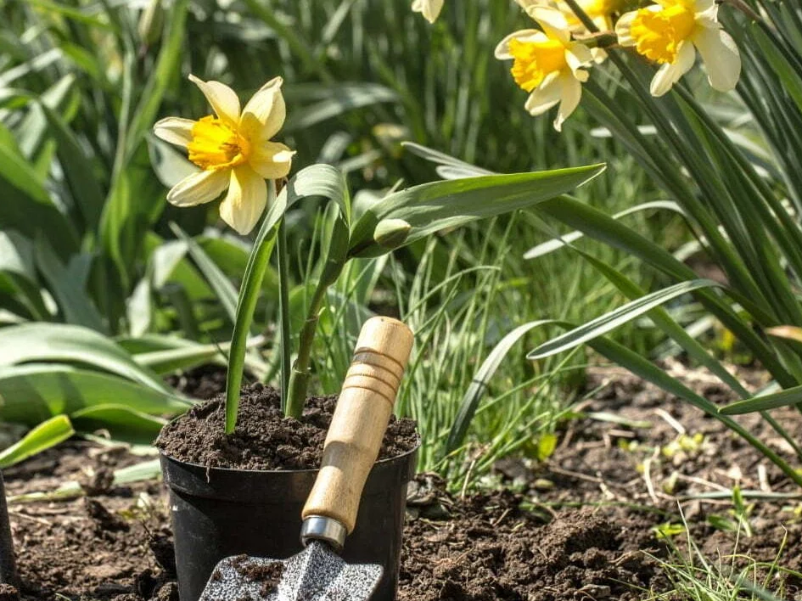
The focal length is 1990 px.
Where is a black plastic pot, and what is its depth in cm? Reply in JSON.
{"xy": [277, 525], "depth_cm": 106.3}
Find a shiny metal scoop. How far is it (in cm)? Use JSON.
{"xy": [294, 592], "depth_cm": 102.3}
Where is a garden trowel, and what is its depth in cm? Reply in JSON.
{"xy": [325, 513], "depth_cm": 100.8}
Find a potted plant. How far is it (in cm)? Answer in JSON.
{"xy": [285, 425], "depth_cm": 109.4}
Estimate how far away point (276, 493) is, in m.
1.054
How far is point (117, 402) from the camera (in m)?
1.491
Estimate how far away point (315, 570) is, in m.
1.027
